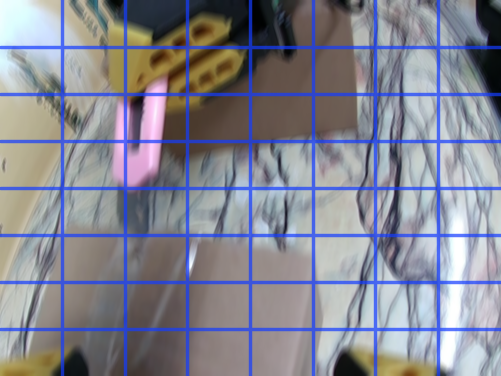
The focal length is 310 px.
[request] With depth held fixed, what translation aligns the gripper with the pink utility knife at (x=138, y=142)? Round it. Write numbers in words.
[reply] left: three centimetres, then up: five centimetres
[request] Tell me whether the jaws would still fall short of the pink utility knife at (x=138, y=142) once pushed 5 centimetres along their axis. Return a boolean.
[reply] true
